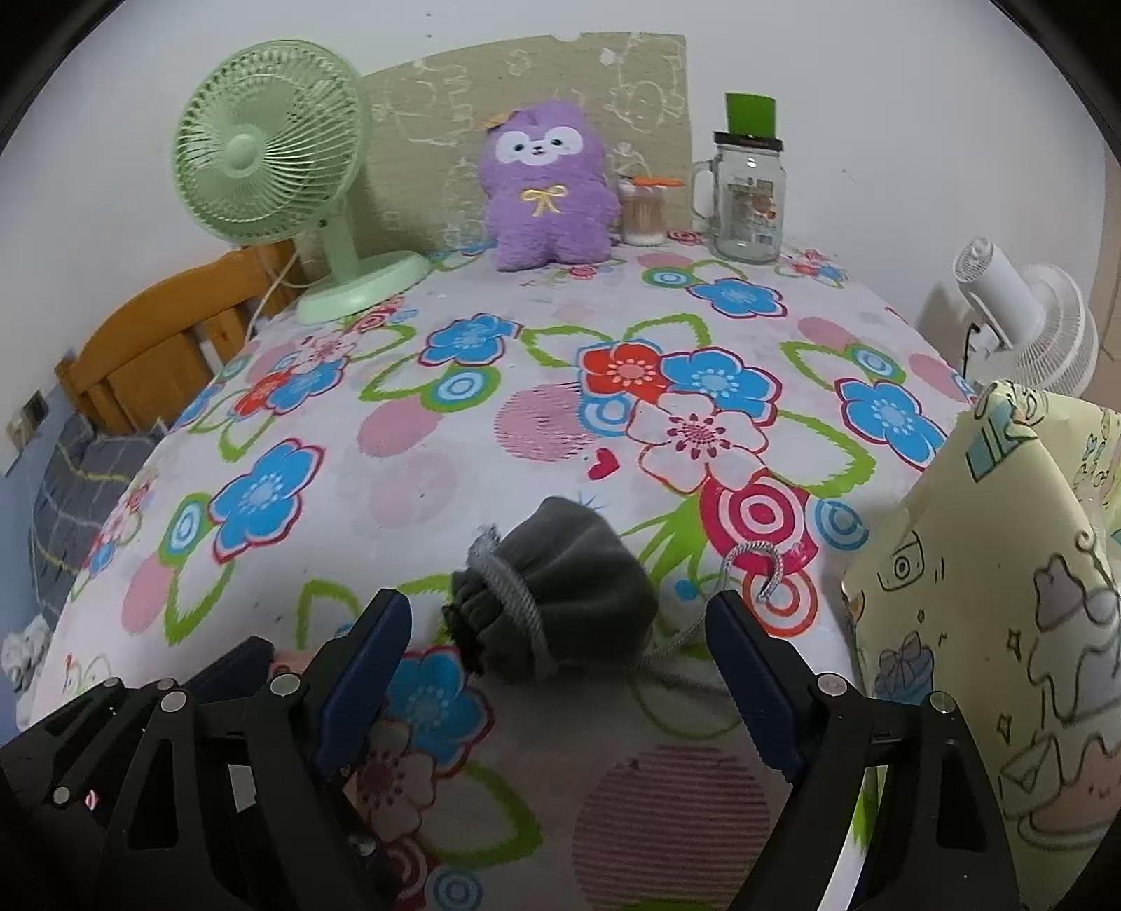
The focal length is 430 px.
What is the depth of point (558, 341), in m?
0.284
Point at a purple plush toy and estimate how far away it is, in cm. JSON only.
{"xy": [551, 210], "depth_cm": 36.6}
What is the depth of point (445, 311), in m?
0.352
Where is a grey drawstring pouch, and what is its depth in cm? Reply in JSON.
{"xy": [551, 596], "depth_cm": 11.4}
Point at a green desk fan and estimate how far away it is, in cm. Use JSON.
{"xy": [263, 172], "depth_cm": 23.9}
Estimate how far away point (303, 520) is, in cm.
19.4
